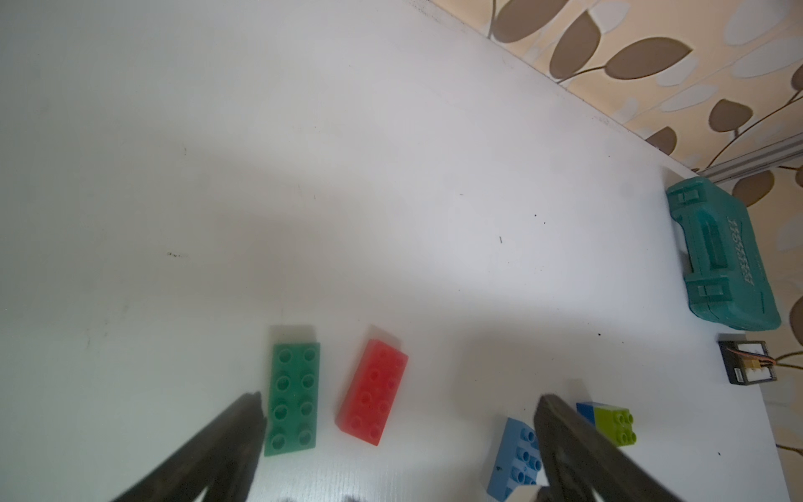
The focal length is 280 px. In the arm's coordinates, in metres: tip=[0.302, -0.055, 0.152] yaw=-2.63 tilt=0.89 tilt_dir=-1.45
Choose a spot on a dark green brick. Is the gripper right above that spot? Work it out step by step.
Dark green brick: at (293, 398)
Where the gripper would land: (320, 377)
Error right in the picture ≈ -0.021 m
Error up in the picture ≈ -0.010 m
Picture right, in the arm's axes = (cos(yaw), sin(yaw)) = (cos(-2.63), sin(-2.63)) = (-0.872, -0.490)
Picture up, in the arm's axes = (-sin(yaw), cos(yaw)) = (0.490, -0.872)
Move = error right · picture right + error up · picture up = -0.021 · (-0.872, -0.490) + (-0.010) · (0.490, -0.872) = (0.013, 0.019) m
Target = tip + move = (0.302, -0.055) + (0.013, 0.019) = (0.315, -0.036) m
Distance to move = √(0.013² + 0.019²) = 0.023 m
Lined up (within 0.02 m)? 0.023 ≥ 0.02, so no
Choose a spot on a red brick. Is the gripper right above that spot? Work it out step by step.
Red brick: at (373, 391)
Where the gripper would land: (320, 377)
Error right in the picture ≈ 0.035 m
Error up in the picture ≈ -0.008 m
Picture right, in the arm's axes = (cos(yaw), sin(yaw)) = (cos(-2.63), sin(-2.63)) = (-0.872, -0.490)
Picture up, in the arm's axes = (-sin(yaw), cos(yaw)) = (0.490, -0.872)
Move = error right · picture right + error up · picture up = 0.035 · (-0.872, -0.490) + (-0.008) · (0.490, -0.872) = (-0.034, -0.010) m
Target = tip + move = (0.302, -0.055) + (-0.034, -0.010) = (0.268, -0.065) m
Distance to move = √((-0.034)² + (-0.010)²) = 0.035 m
Lined up (within 0.02 m)? 0.035 ≥ 0.02, so no
